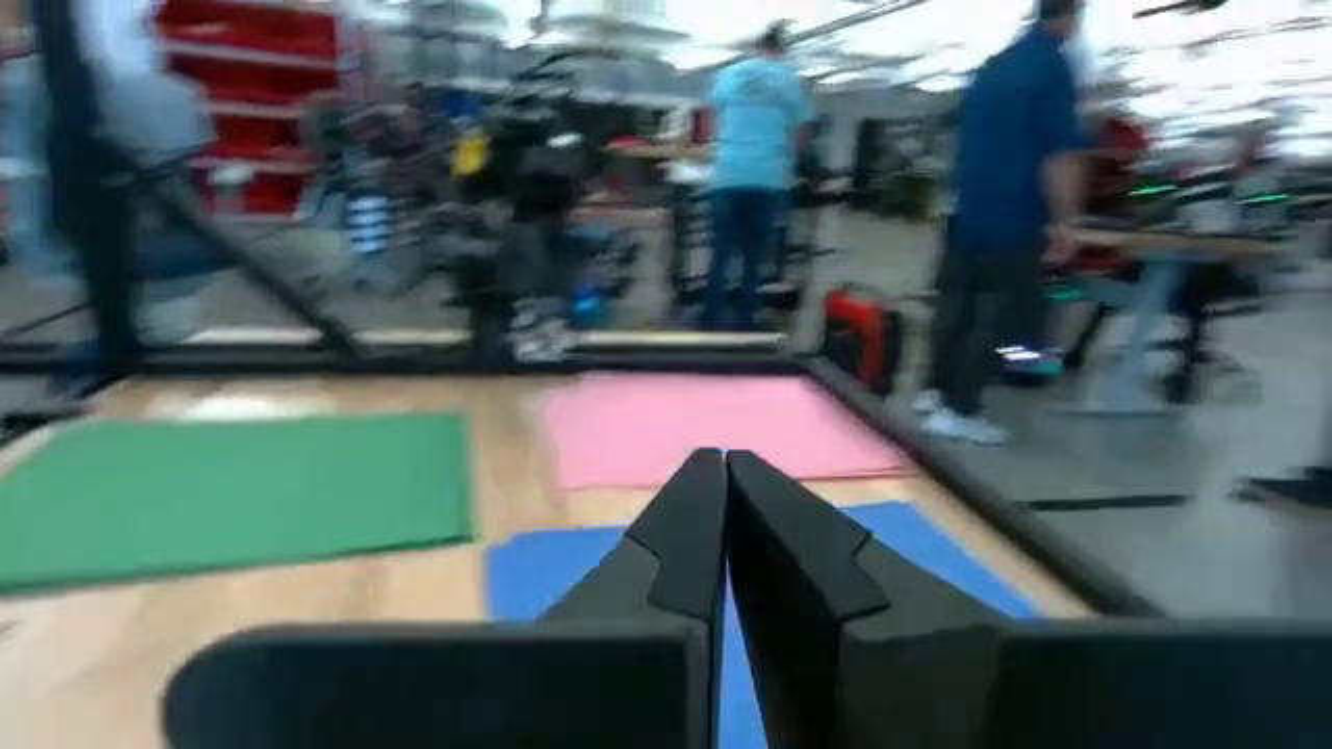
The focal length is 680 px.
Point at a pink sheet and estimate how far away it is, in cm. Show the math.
Position in the image: (631, 423)
Edges: (548, 432), (860, 422)
Apparent size = sqrt((860 - 548)**2 + (432 - 422)**2) = 312 px
True size ~ 31.3 cm
Distance = focal length * true size / apparent size = 680 * 31.3 / 312 = 68.2 cm
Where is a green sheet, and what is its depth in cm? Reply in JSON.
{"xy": [146, 498], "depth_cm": 44.8}
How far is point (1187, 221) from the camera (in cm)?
244.3
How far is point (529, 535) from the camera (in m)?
0.45
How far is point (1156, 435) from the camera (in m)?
2.58
